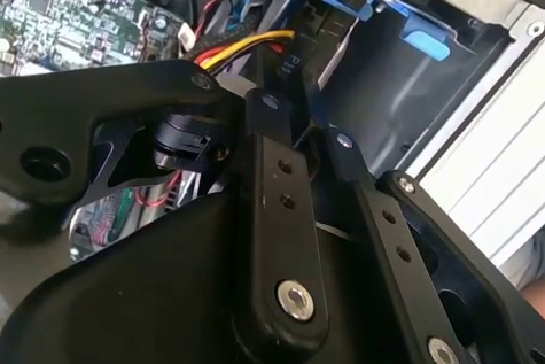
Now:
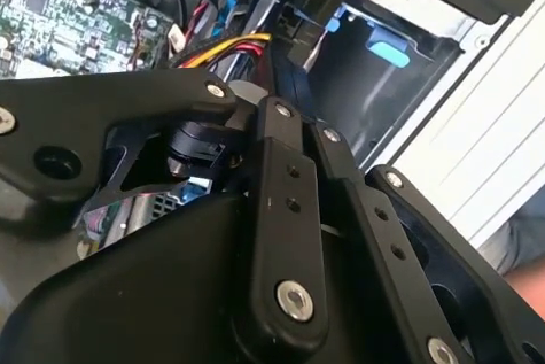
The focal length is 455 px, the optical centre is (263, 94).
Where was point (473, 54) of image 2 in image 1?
[524, 43]
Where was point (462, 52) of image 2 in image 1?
[512, 41]
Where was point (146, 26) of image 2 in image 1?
[154, 27]
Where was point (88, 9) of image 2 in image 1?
[94, 9]
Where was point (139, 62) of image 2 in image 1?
hidden
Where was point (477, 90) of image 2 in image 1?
[505, 92]
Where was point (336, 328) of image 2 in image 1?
on the gripper
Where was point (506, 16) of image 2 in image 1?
out of view
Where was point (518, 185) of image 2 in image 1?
out of view
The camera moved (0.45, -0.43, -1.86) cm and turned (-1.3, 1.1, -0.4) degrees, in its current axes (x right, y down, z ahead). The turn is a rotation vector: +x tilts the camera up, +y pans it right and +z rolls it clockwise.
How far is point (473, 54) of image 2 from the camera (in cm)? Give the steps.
Match in image 1: (524, 43)
Lens distortion: small
With the camera's turn undone = (524, 43) rotated by (1.3, -1.1, 0.4) degrees = (514, 35)
Disparity in x = 514 − 473 = 41 px
Pixels from centre = 514 − 263 = 251 px
Depth = (focal length × move right − pixels from centre × move ahead) / disparity = (455 × 0.45 − 251 × (-1.86)) / 41 = (204.75 − (-466.86)) / 41 = 671.61 / 41 = 16.4 cm
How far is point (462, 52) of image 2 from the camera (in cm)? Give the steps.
Match in image 1: (512, 41)
Lens distortion: small
With the camera's turn undone = (512, 41) rotated by (1.3, -1.1, 0.4) degrees = (502, 33)
Disparity in x = 502 − 462 = 40 px
Pixels from centre = 502 − 263 = 239 px
Depth = (focal length × move right − pixels from centre × move ahead) / disparity = (455 × 0.45 − 239 × (-1.86)) / 40 = (204.75 − (-444.54)) / 40 = 649.29 / 40 = 16.2 cm
